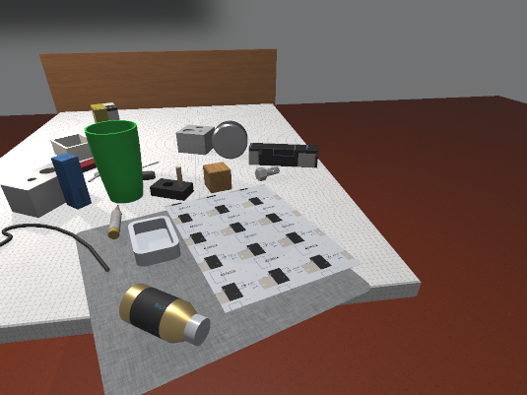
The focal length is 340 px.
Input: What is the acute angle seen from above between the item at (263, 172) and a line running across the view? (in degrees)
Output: 32°
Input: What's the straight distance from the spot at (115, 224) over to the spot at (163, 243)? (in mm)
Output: 91mm
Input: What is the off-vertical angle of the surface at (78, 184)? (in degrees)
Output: 0°
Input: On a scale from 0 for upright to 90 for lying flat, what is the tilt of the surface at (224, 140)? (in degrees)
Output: 0°
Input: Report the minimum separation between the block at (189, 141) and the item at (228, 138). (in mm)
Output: 21mm
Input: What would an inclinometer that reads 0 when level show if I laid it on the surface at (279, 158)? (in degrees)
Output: 90°
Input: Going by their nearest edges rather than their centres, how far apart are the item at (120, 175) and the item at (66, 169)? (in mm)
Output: 23mm
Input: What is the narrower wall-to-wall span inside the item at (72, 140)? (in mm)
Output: 65mm
